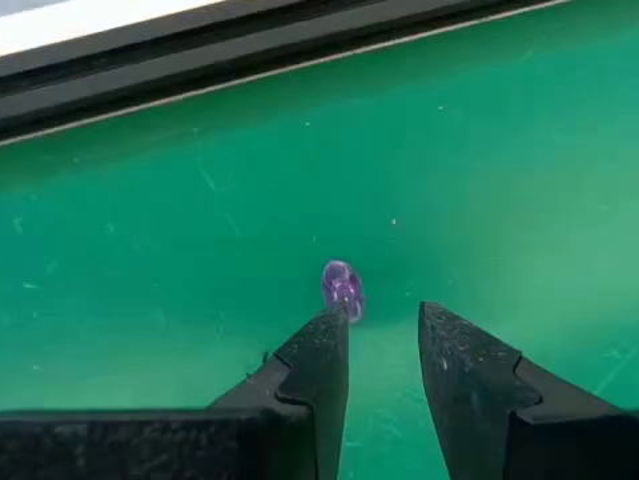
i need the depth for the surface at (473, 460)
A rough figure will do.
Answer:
0.07 m
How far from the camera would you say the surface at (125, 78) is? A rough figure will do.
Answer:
0.15 m
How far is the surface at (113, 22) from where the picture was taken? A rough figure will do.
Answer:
0.15 m
